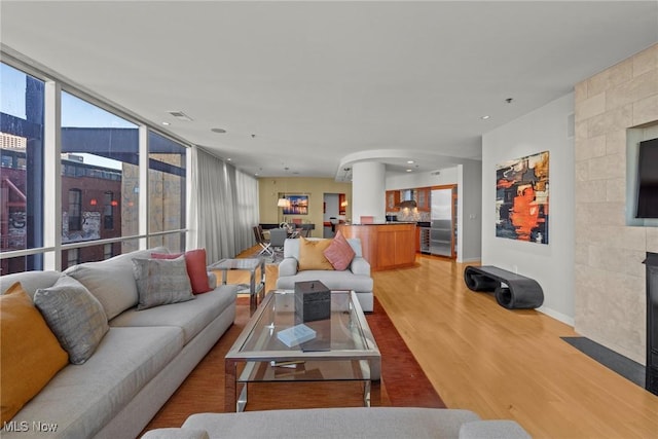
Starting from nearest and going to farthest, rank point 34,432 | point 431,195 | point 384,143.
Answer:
point 34,432 → point 384,143 → point 431,195

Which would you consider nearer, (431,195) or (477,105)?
(477,105)

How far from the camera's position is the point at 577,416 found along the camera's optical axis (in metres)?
1.72

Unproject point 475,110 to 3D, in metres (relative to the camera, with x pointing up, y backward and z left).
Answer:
(1.49, -3.74, -2.00)

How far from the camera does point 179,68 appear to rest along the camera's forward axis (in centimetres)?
265

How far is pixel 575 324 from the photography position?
2959 millimetres

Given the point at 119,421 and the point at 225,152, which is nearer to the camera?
the point at 119,421

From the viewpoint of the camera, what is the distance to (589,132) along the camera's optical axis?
277cm

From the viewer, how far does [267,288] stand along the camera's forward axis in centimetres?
447

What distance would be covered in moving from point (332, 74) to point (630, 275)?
3.30 meters

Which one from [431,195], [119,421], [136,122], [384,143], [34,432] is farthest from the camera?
[431,195]

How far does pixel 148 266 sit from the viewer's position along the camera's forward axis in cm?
237

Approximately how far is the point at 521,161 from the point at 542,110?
0.68 m

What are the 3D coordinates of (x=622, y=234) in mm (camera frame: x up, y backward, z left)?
(-139, -2480, -2655)

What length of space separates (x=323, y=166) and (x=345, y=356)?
7187 millimetres

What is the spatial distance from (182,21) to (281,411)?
2535 mm

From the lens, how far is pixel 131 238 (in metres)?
4.05

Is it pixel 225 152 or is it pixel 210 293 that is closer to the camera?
pixel 210 293

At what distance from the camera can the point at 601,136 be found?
2.65 metres

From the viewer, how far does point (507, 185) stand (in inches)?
163

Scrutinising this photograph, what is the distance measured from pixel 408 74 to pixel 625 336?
3.13m

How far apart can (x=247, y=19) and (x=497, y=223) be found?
4356 millimetres

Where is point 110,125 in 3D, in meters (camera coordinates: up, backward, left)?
(1.27, -3.73, 2.97)
